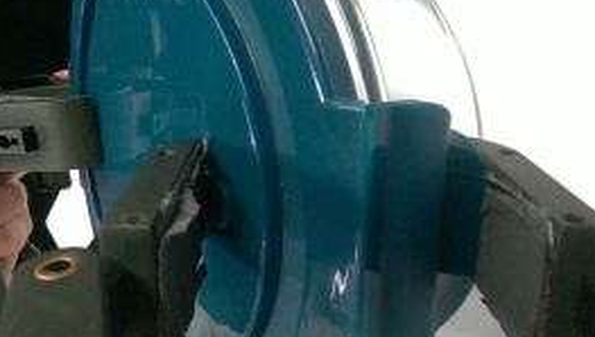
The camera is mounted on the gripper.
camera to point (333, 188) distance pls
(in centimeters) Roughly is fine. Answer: 7 cm.
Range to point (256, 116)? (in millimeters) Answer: 81 mm.
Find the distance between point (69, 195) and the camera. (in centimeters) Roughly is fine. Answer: 44 cm.
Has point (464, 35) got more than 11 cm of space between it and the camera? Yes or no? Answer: Yes.
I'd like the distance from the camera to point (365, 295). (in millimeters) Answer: 70 mm.
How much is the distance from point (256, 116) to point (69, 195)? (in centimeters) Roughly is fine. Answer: 41 cm.
